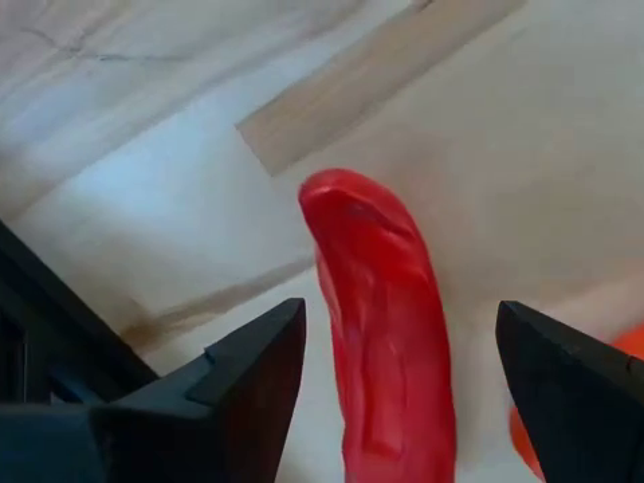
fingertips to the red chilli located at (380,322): 8 mm left, 1 mm down, 1 mm forward
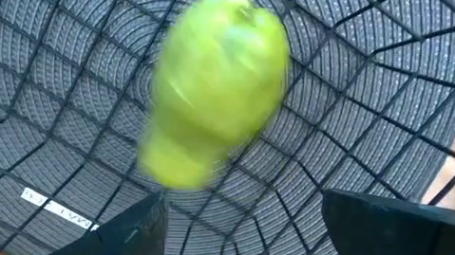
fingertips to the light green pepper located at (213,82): 13 mm left, 35 mm up, 46 mm forward
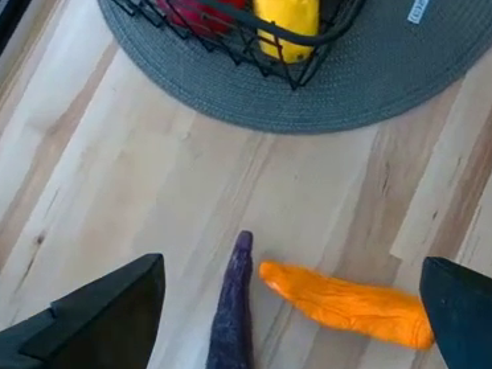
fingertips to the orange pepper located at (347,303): 45 mm right, 104 mm down, 148 mm forward
